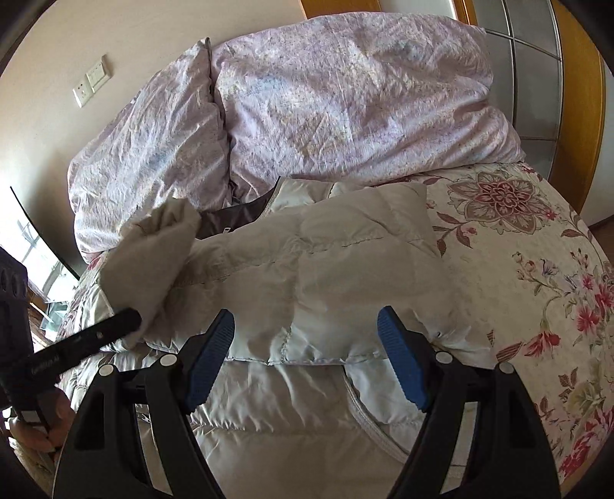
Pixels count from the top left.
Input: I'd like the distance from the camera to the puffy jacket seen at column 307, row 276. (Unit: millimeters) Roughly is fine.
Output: 185 mm
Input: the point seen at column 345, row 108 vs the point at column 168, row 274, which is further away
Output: the point seen at column 345, row 108
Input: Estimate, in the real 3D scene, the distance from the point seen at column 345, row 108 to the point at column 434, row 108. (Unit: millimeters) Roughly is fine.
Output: 147 mm
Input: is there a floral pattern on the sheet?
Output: yes, it has flowers on it
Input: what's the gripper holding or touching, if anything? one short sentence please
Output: it doesn't seem to be gripping anything, though its open fingers are over the puffy beige fabric.
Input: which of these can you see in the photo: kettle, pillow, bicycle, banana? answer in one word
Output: pillow
